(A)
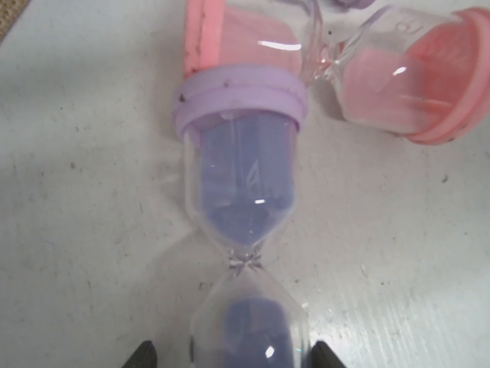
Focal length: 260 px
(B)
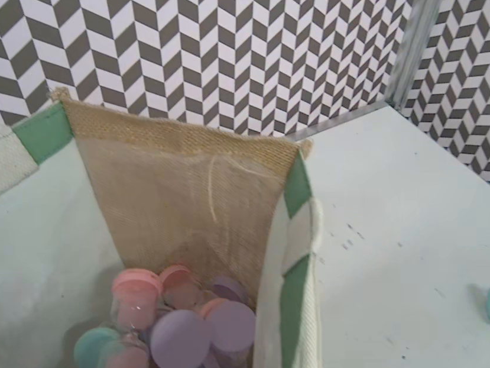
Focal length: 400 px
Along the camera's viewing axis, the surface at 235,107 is 0.591 m out.
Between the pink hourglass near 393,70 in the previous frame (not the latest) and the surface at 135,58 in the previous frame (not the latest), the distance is 0.103 m.
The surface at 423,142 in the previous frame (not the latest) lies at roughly 0.113 m from the camera.
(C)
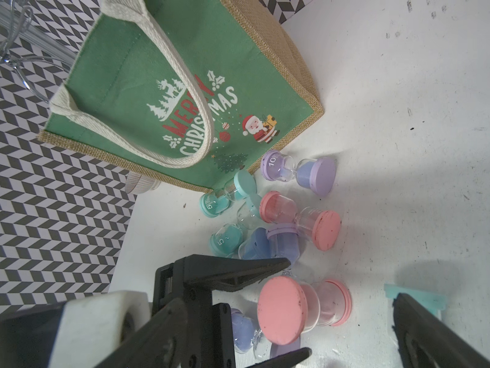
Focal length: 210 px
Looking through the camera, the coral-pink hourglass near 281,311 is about 0.148 m away.
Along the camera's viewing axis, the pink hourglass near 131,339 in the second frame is 0.330 m out.
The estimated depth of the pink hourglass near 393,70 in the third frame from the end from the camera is 0.109 m.
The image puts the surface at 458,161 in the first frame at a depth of 0.141 m.
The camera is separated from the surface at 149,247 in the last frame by 0.551 m.
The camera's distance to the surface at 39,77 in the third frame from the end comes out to 0.100 m.
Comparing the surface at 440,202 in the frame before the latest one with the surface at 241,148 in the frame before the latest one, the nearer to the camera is the surface at 241,148 in the frame before the latest one.
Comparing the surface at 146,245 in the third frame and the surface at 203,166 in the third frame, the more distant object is the surface at 146,245 in the third frame.
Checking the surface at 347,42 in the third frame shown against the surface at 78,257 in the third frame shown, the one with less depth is the surface at 347,42 in the third frame shown.
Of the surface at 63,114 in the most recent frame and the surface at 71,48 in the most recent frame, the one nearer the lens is the surface at 63,114 in the most recent frame.
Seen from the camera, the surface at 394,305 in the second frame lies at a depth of 0.470 m.
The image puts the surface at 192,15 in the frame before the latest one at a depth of 0.464 m.
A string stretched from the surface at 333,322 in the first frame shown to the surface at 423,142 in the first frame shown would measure 0.077 m.
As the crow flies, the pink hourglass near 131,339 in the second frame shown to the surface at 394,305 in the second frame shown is 0.307 m.
